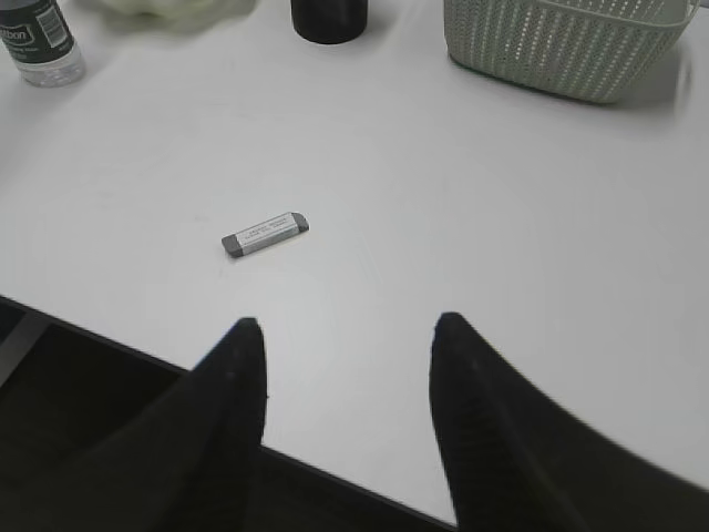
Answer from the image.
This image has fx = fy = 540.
The basket at pixel (574, 49): left or right of the hand?
Right
Before grasping the bottle at pixel (36, 33), does the gripper need to go left? Yes or no?
Yes
In the direction the gripper is pointing, how far off is the bottle at pixel (36, 33)? A rough figure will do.
Approximately 375 mm
Along the line the hand is pointing, how far ahead of the fingertips does the basket at pixel (574, 49) lie? A rough figure will do.
Approximately 356 mm
